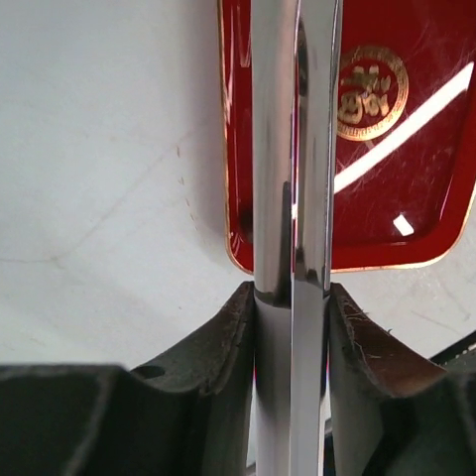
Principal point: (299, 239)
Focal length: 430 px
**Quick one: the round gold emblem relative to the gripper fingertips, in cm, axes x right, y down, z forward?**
[4.7, -11.0, 10.6]

